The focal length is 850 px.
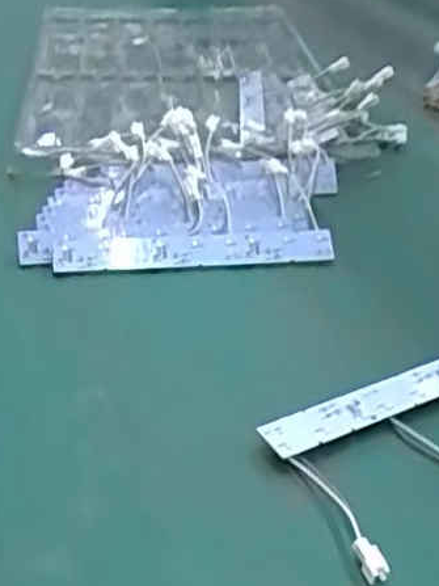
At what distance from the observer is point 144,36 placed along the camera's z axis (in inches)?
43.67

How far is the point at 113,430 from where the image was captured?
0.448 meters

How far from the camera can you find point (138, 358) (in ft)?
1.677

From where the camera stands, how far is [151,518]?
1.268ft

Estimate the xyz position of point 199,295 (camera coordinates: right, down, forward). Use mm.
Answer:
(-13, 2, 570)

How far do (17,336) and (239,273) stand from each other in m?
0.160

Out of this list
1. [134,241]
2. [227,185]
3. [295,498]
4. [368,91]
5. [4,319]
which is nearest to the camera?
[295,498]

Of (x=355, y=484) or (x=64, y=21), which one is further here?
(x=64, y=21)

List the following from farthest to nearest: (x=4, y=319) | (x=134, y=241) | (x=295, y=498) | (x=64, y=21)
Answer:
1. (x=64, y=21)
2. (x=134, y=241)
3. (x=4, y=319)
4. (x=295, y=498)

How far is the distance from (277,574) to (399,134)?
1.747 feet

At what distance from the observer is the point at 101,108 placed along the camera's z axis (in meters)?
0.873

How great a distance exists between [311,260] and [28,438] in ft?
0.817

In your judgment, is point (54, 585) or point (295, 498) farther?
point (295, 498)

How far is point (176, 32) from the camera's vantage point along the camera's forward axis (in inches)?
44.33

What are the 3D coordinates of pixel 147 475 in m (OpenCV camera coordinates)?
(-0.036, 0.090, 0.417)

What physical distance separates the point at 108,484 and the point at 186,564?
6.9 centimetres

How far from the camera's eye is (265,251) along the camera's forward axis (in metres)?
0.603

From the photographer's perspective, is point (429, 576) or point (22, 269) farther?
point (22, 269)

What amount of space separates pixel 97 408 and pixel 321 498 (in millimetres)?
138

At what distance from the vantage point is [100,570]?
1.164ft

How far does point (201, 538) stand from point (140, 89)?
650mm

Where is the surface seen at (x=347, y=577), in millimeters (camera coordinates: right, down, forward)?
(56, 123, 364)

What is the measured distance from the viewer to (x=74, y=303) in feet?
1.807
